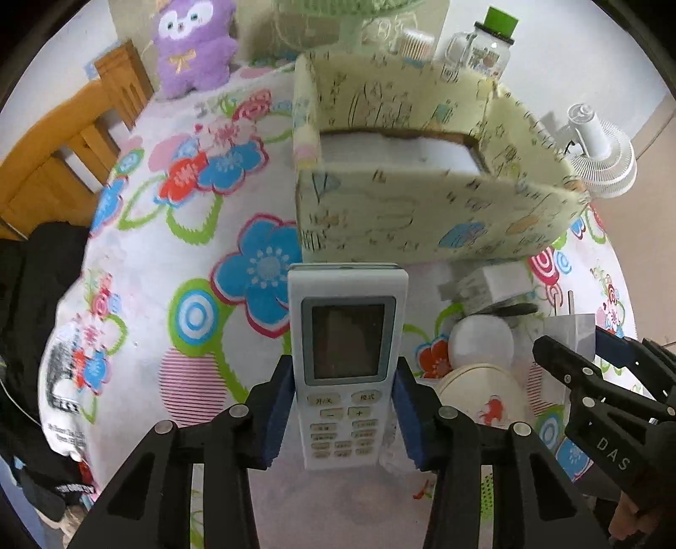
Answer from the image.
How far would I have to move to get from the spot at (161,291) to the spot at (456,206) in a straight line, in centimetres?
21.1
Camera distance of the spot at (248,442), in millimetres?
64
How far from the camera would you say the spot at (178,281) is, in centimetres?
17.3
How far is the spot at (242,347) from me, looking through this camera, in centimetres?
16.3
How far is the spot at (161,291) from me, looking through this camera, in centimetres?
17.0
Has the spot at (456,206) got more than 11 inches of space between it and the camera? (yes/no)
no
